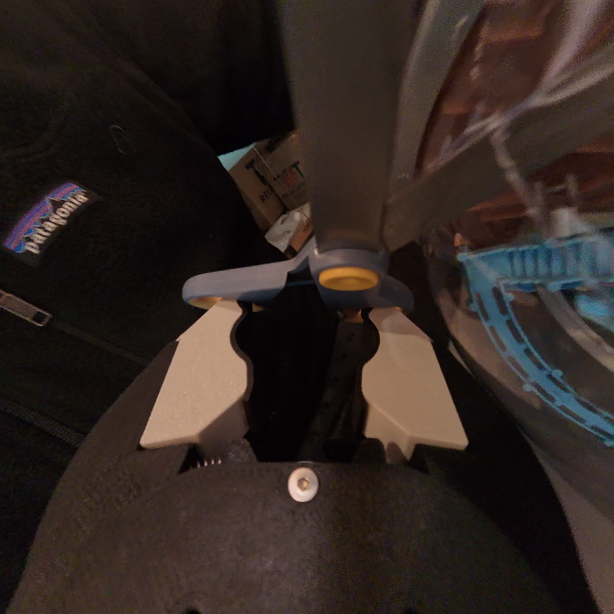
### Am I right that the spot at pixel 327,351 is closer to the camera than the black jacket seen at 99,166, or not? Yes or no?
No.

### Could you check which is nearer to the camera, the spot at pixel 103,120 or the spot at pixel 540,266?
spot at pixel 540,266

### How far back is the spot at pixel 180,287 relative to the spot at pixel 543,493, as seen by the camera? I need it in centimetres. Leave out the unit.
11.8

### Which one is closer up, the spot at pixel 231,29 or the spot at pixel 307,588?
spot at pixel 307,588

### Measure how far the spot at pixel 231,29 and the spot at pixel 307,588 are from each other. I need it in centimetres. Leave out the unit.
30.5

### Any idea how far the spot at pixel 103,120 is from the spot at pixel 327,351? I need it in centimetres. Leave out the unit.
22.3

